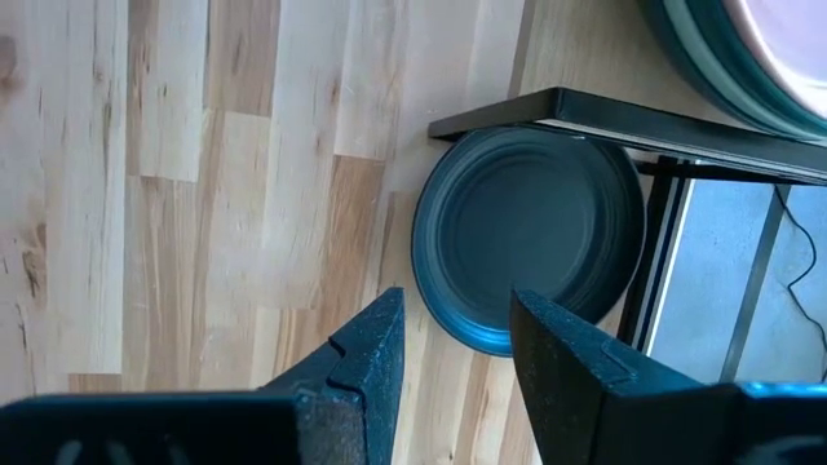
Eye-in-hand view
How far away is the charcoal plate at (529, 239) from the hand's fingertips? Use m. Round it.
Answer: Distance from the claw tips to the charcoal plate at (529, 239) is estimated at 0.25 m.
